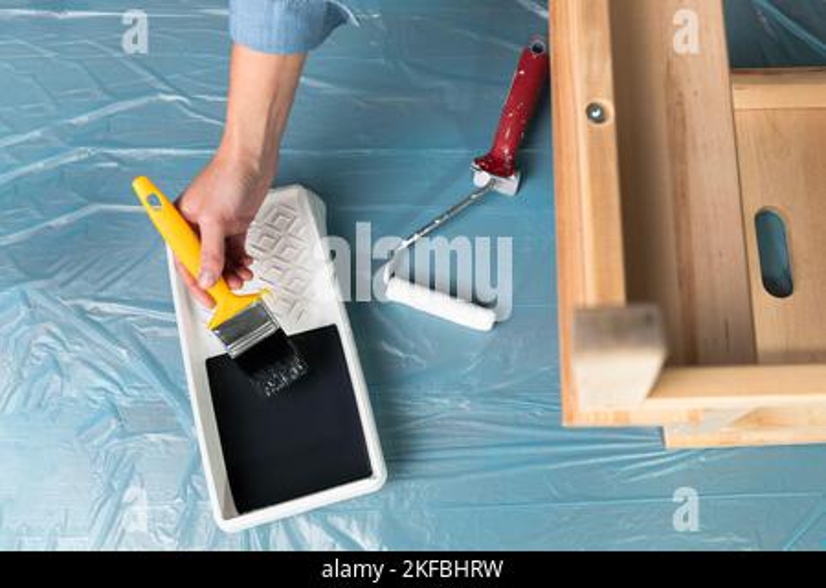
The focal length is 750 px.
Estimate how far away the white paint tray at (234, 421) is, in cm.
82.8
